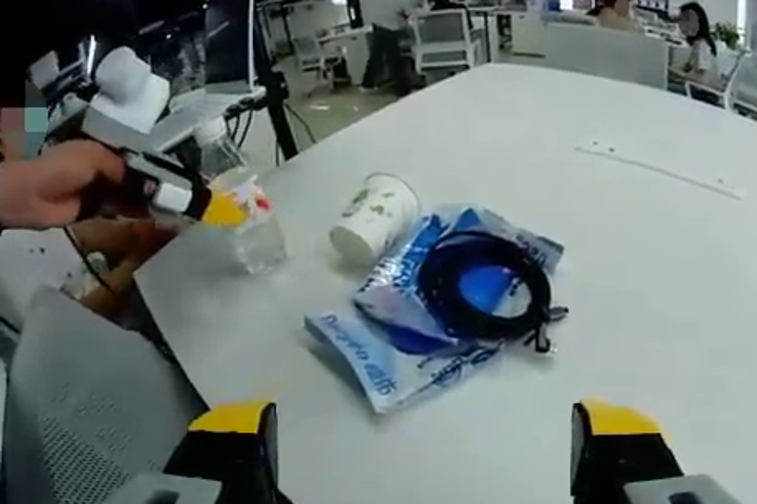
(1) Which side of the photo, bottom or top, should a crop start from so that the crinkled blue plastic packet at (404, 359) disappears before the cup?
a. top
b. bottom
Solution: b.
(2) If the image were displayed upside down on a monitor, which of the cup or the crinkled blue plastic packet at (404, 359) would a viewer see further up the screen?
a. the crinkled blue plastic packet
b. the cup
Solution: a.
